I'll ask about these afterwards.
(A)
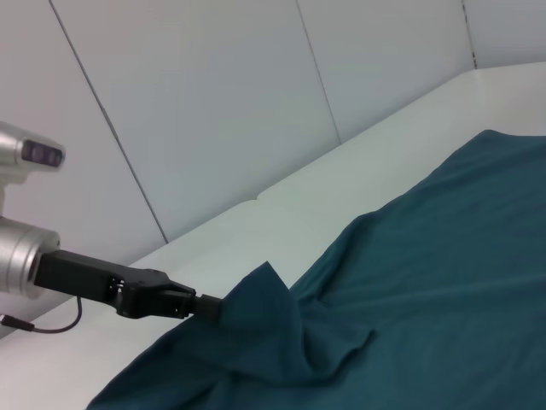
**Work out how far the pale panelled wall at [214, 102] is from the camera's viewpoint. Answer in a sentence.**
The depth of the pale panelled wall at [214, 102] is 83.4 cm.

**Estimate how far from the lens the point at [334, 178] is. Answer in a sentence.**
In this image, the depth of the point at [334, 178] is roughly 80.2 cm.

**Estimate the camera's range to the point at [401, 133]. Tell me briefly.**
The camera depth at the point at [401, 133] is 88.4 cm.

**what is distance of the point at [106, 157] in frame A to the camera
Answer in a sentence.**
The depth of the point at [106, 157] in frame A is 76.2 cm.

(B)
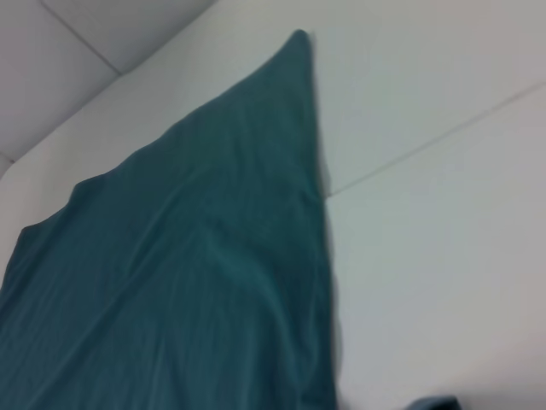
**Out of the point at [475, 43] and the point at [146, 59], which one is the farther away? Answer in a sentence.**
Given the point at [475, 43] and the point at [146, 59], the farther one from the lens is the point at [146, 59].

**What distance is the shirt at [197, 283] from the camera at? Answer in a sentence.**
The shirt at [197, 283] lies at roughly 42.4 cm from the camera.

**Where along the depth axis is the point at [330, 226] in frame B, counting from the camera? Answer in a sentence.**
From where the picture was taken, the point at [330, 226] in frame B is about 36.1 cm away.

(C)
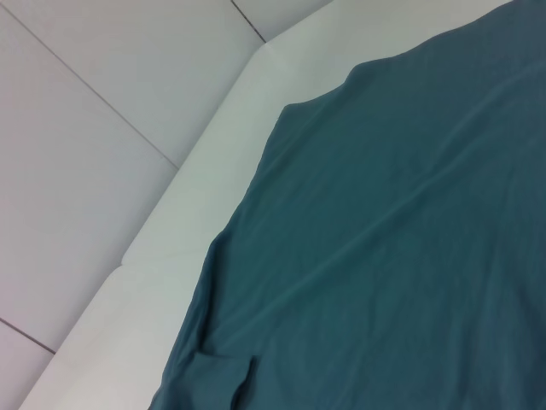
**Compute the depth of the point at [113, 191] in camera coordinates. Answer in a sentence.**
The range from the camera to the point at [113, 191] is 87.8 cm.

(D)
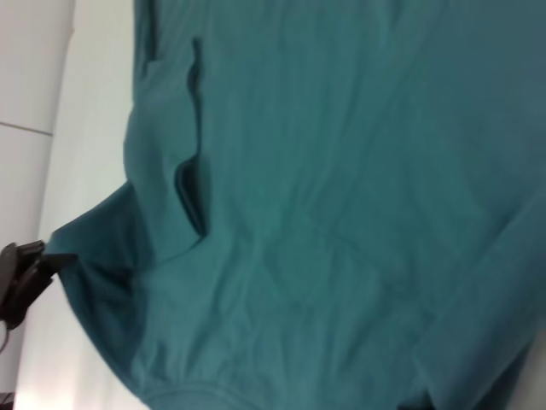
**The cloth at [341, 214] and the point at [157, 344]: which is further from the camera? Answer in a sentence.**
Of the cloth at [341, 214] and the point at [157, 344], the more distant from the viewpoint is the point at [157, 344].

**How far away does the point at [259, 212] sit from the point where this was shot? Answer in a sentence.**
Along the camera's viewing axis, the point at [259, 212] is 32.8 cm out.

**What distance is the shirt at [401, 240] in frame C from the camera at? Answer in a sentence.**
Seen from the camera, the shirt at [401, 240] in frame C lies at a depth of 40.5 cm.

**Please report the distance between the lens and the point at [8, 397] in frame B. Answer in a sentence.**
In camera coordinates, the point at [8, 397] in frame B has a depth of 51.6 cm.

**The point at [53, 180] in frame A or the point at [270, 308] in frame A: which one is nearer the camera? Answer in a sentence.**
Of the point at [270, 308] in frame A and the point at [53, 180] in frame A, the one nearer the lens is the point at [270, 308] in frame A.

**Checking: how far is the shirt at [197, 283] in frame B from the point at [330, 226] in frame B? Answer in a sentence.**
distance from the shirt at [197, 283] in frame B to the point at [330, 226] in frame B is roughly 13.0 cm

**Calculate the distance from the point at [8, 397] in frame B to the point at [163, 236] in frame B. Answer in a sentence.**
The distance of the point at [8, 397] in frame B from the point at [163, 236] in frame B is about 22.3 cm.

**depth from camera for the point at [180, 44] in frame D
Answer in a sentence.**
The photo places the point at [180, 44] in frame D at a depth of 45.9 cm.

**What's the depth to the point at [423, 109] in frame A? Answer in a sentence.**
Measured from the camera, the point at [423, 109] in frame A is 96.3 cm away.

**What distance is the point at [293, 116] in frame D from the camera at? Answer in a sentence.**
The point at [293, 116] in frame D appears at a camera distance of 31.4 cm.

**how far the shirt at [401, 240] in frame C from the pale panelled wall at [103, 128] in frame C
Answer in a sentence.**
The shirt at [401, 240] in frame C and the pale panelled wall at [103, 128] in frame C are 63.5 cm apart.

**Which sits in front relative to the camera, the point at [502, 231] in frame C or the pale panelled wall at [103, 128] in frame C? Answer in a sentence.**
Between the point at [502, 231] in frame C and the pale panelled wall at [103, 128] in frame C, the one more in the foreground is the point at [502, 231] in frame C.

